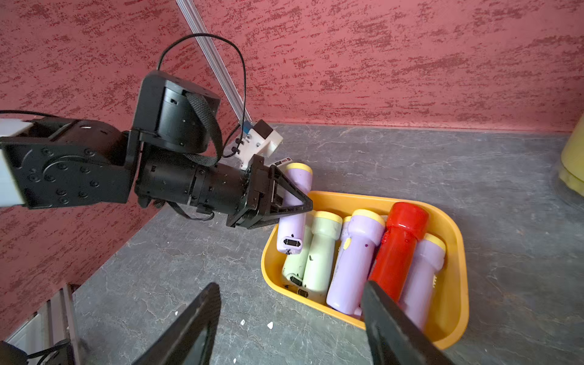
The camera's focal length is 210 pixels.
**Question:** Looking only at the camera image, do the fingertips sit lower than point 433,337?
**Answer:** No.

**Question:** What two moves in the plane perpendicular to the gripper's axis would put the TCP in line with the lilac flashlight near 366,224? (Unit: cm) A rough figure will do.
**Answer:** The gripper should go 10cm to the right and 8cm down.

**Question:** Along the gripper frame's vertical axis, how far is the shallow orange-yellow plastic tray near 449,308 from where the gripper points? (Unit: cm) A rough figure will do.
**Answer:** Go 13cm down.

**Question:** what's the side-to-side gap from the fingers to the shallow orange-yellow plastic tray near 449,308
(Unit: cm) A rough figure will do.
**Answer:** It's 18cm to the right.

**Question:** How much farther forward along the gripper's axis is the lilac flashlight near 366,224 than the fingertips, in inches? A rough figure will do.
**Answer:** Looks like 6in.

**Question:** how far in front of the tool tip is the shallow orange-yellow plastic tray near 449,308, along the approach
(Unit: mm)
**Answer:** About 83mm.

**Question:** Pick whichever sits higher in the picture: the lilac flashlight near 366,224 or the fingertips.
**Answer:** The lilac flashlight near 366,224 is higher in the picture.

